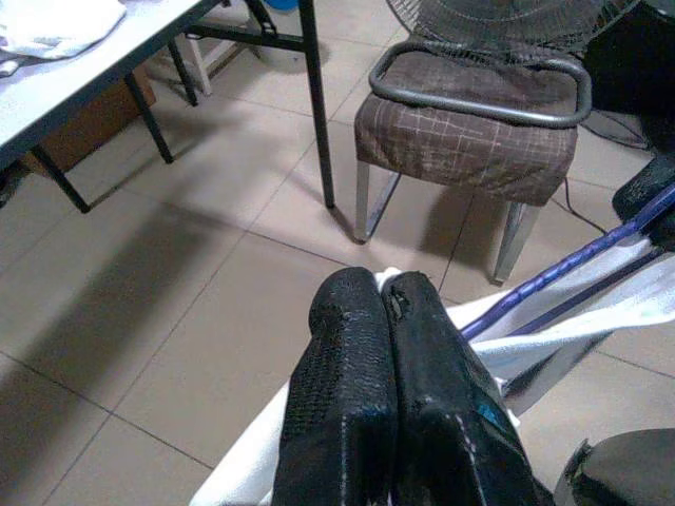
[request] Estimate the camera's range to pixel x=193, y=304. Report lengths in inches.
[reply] 43.9 inches
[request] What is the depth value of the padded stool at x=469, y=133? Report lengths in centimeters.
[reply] 81.8 centimeters
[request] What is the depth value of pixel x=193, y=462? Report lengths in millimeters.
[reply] 889 millimeters
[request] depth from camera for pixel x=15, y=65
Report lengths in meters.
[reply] 0.413 meters
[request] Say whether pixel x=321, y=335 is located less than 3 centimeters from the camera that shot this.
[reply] No
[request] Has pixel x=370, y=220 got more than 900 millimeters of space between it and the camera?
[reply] Yes
